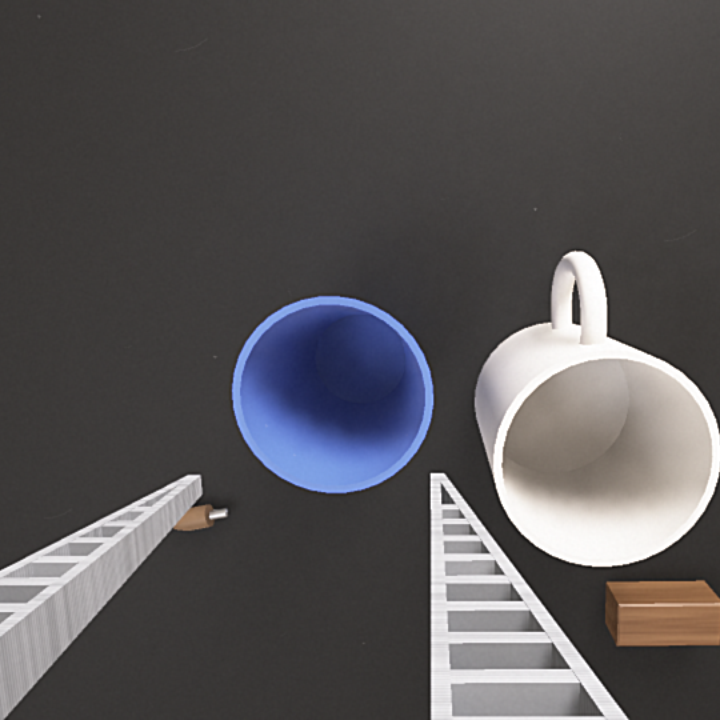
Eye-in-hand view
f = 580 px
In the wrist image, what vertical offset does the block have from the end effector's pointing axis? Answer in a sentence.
The gripper's vertical error to the block, expressed in its own frame, is 12.5 cm down.
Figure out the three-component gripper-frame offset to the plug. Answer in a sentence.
To bring the fingertips to the plug, the gripper must move 9.5 cm left, 7.8 cm down and 14.6 cm forward.
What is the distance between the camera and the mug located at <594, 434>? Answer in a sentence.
The camera is separated from the mug located at <594, 434> by 32.0 cm.
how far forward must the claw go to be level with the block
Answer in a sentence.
Depth-wise, along the approach, the block lies in front of the fingers by 13.3 cm.
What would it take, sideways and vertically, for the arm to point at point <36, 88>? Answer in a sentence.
Before approaching point <36, 88>, the arm must first move 16.9 cm left and 15.0 cm up.
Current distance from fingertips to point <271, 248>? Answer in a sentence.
Right now, point <271, 248> is 18.0 cm from the gripper tips.
